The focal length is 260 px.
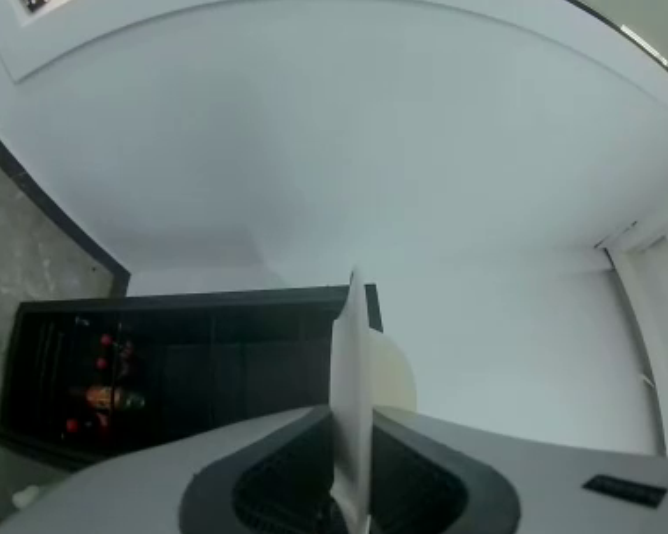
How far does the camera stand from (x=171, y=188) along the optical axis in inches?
24.83

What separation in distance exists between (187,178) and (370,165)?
0.464 m

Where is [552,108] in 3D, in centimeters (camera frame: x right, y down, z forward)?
(54.3, -40.9, 49.2)

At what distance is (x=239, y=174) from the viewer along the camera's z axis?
0.631m

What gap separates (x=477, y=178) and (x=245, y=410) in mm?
945

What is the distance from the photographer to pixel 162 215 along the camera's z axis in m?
0.706

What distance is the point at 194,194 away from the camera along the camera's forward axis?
0.660 meters

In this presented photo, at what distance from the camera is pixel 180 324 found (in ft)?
1.901

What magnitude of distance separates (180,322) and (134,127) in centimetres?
44.7

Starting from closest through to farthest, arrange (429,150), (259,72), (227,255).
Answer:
1. (259,72)
2. (429,150)
3. (227,255)

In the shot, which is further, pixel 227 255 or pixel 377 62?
pixel 227 255

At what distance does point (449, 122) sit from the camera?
546 millimetres

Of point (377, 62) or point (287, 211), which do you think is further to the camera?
point (287, 211)

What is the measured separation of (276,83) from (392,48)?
0.225m

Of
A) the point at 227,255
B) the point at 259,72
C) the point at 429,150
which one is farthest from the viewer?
the point at 227,255

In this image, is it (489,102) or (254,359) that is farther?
(254,359)

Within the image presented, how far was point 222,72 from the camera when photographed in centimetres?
41.3

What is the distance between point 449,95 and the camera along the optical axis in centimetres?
48.8

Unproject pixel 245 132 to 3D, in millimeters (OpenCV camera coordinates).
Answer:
(-194, -293, 533)

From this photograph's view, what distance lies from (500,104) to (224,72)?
23.27 inches

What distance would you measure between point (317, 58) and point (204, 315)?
1.831ft

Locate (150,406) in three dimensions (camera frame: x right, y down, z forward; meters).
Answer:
(-0.523, 0.389, 0.616)

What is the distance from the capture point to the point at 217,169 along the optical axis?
60.7 centimetres
